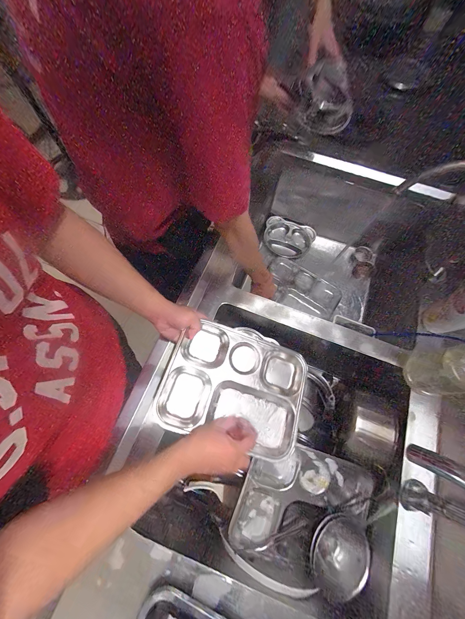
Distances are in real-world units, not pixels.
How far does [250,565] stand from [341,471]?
0.267 m

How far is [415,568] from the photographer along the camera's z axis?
0.449 meters

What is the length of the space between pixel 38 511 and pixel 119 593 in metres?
0.285

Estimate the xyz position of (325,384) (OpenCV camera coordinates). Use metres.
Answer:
(0.248, 0.199, 0.635)

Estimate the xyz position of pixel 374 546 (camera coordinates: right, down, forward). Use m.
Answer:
(0.291, 0.485, 0.488)

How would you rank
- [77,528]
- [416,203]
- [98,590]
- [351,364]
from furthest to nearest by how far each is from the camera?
[416,203] → [351,364] → [98,590] → [77,528]

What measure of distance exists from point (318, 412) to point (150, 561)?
18.01 inches

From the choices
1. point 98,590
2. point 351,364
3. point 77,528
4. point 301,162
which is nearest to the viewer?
point 77,528

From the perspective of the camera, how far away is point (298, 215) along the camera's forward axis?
1.049 meters

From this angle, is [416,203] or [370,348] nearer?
[370,348]

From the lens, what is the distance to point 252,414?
0.520 meters

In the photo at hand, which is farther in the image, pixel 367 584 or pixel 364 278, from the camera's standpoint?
pixel 364 278

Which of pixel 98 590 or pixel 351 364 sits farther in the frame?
pixel 351 364

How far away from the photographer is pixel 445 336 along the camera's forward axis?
0.536 meters

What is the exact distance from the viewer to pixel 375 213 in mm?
870

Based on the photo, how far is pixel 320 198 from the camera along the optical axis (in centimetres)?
95.4

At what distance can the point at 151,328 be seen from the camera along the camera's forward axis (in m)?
0.675

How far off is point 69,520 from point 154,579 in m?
0.266

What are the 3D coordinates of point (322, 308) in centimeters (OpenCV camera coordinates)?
(33.5, -0.5, 88.9)

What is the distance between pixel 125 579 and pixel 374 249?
1175 mm

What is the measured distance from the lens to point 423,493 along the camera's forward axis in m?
0.459

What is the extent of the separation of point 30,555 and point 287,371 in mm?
478

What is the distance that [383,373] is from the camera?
0.584m
